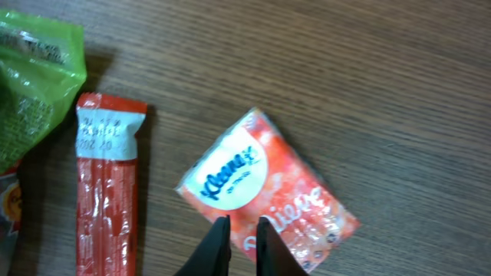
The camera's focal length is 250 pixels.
Q: Suppose the picture were reflected as in a mirror. Where would the gripper sit relative to the green packet at (43, 72), right or left?
A: left
Q: In which direction, right or left, would the red stick sachet at (110, 114) travel across the frame if it were taken away from the middle?
A: left
